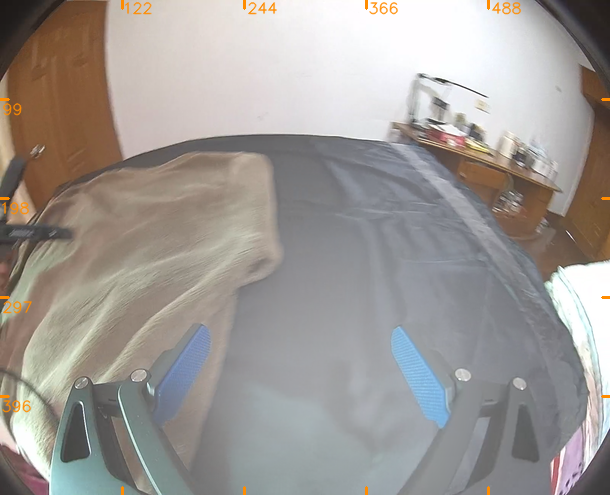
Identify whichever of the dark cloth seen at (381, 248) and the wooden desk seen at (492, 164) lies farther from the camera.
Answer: Probably the wooden desk.
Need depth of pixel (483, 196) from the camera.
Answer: It's about 1.20 m away.
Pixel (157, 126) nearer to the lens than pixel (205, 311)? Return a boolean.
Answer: False
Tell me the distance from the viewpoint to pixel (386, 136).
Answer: The camera is 1.45 m from pixel (386, 136).
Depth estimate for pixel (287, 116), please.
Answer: I'd say 1.36 m.
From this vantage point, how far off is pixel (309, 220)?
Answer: Looks like 0.29 m.
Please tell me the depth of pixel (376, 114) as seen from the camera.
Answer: Close to 1.34 m.
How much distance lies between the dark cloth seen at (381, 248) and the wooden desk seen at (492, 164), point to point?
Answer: It's about 1.51 m.
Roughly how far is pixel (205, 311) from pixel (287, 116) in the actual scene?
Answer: Close to 1.54 m.
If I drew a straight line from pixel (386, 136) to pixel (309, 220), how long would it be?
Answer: Just about 1.55 m.
